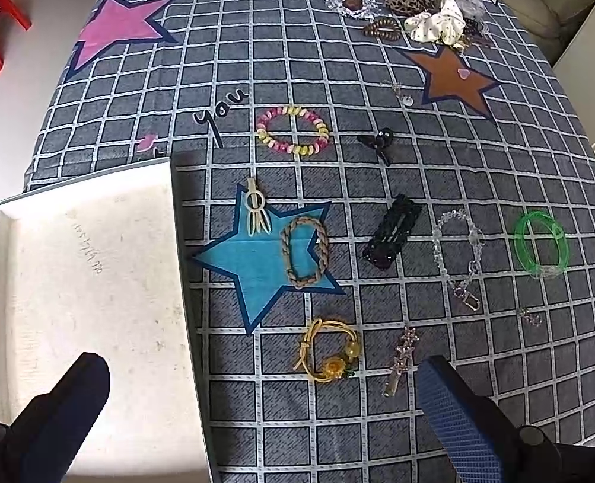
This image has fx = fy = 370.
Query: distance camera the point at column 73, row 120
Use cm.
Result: I'd say 35.9 cm.
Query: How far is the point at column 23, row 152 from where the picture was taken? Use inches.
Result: It's roughly 38.3 in from the lens.
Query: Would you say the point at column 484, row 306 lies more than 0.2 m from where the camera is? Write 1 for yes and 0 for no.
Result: 1
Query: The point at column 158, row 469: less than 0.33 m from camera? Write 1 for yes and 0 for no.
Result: 1
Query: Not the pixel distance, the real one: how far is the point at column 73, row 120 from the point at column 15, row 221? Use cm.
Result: About 14.0 cm.
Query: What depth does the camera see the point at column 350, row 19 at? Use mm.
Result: Depth: 443 mm.
